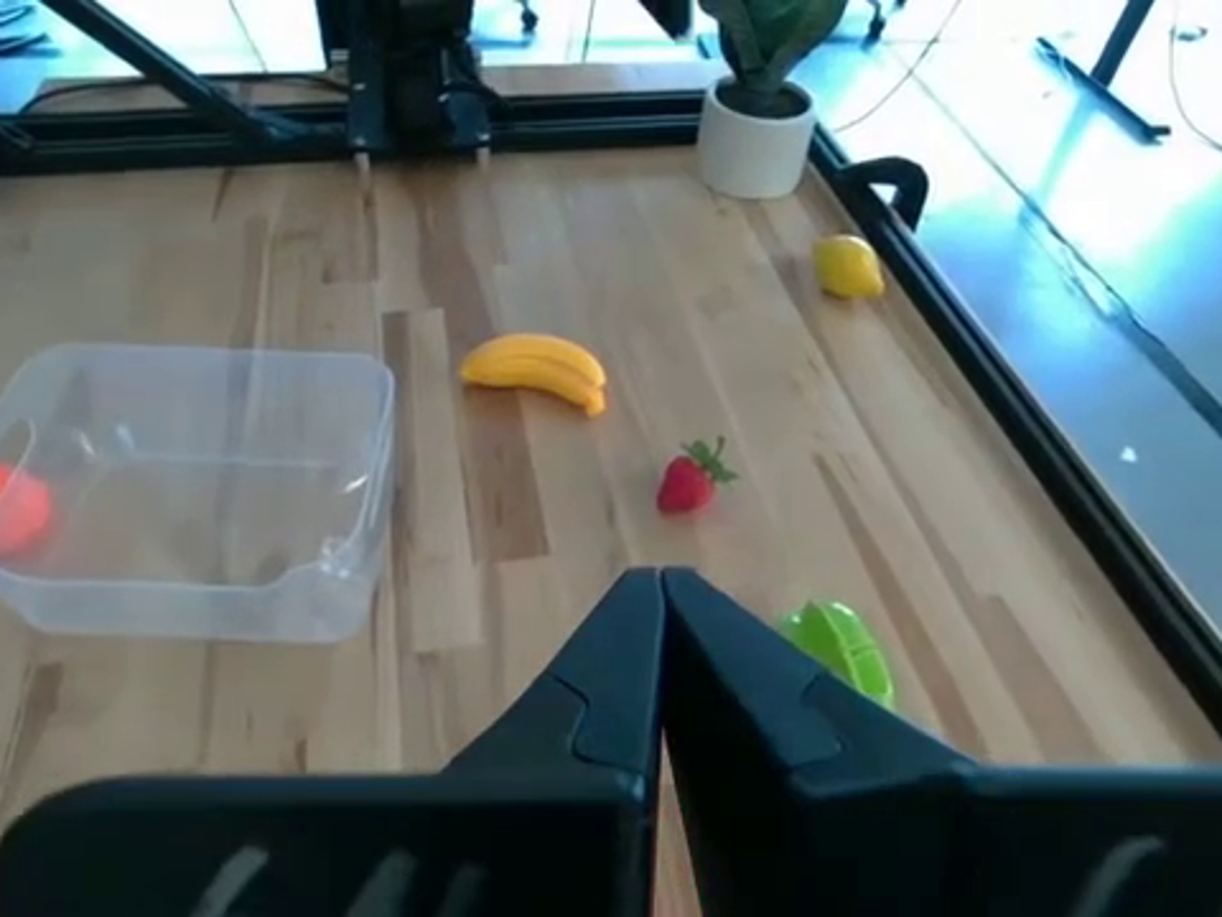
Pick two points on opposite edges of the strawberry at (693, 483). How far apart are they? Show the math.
Physical size ≈ 3.6 cm
Edge pixels: (683, 447), (700, 506)
Size in the image = √((700 − 683)² + (506 − 447)²) = 61 px
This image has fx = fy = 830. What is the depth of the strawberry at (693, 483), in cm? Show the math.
Distance from the camera = focal length × physical size ÷ size in the image = 830 × 3.6 ÷ 61 = 49.0 cm
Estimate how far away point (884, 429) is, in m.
0.555
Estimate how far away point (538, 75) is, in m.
0.826
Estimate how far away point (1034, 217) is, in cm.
243.1
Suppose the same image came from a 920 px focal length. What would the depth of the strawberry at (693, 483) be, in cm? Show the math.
Distance from the camera = focal length × physical size ÷ size in the image = 920 × 3.6 ÷ 61 = 54.3 cm
